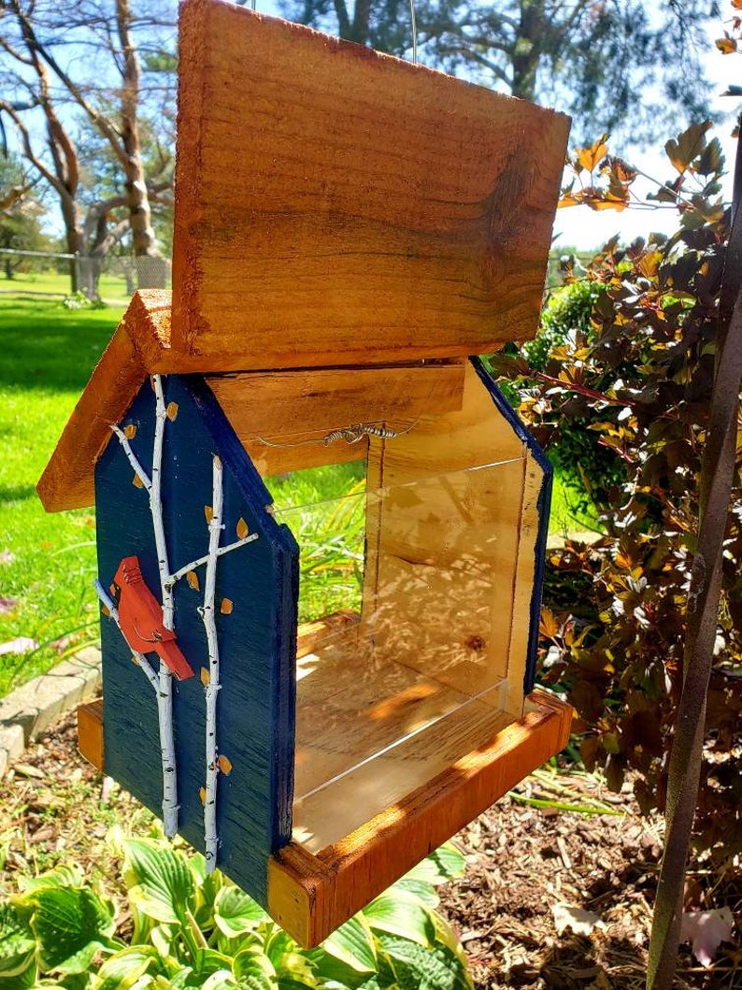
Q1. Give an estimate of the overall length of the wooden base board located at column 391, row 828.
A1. 225 millimetres

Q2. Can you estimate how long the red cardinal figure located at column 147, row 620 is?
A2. 61 millimetres

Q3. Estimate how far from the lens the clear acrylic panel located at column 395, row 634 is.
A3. 702 millimetres

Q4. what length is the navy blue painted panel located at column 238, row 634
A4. 230 millimetres

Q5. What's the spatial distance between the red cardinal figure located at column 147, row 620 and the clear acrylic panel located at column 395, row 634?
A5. 227 millimetres

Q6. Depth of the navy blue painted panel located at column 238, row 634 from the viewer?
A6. 480 millimetres

